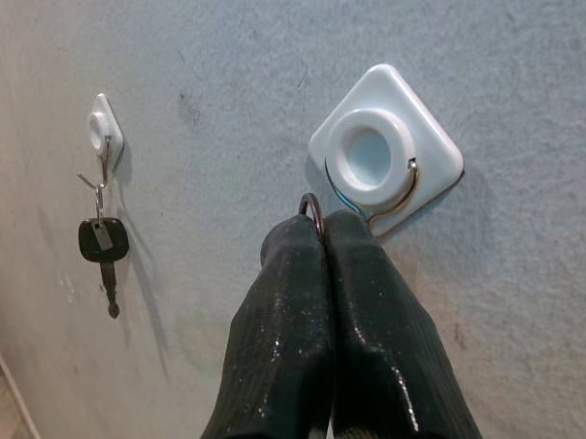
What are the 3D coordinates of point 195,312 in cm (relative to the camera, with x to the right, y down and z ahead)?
(-6.2, 5.9, 24.8)

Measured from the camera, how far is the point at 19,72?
15.94 inches

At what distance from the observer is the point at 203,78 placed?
0.18 meters

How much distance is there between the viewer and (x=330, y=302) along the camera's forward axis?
0.07 metres

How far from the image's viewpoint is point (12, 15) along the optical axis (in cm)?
37.8

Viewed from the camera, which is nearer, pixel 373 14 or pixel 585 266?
pixel 585 266

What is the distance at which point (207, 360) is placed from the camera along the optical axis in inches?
9.88

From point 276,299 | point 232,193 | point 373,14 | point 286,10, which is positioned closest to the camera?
point 276,299

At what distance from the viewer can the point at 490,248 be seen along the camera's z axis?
109 mm

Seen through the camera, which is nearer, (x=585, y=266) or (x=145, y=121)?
(x=585, y=266)

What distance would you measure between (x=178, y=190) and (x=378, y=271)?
0.589 ft

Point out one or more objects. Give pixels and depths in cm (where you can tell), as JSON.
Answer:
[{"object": "hook", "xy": [385, 158], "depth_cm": 12.0}, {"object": "key ring", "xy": [309, 208]}]

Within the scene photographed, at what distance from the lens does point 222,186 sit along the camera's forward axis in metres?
0.19

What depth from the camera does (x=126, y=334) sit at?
0.35 m

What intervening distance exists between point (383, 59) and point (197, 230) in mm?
144

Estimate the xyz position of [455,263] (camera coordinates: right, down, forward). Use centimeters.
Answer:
(4.9, 1.3, 11.8)

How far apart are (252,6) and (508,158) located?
0.11 meters

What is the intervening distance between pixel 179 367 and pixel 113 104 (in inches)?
7.61
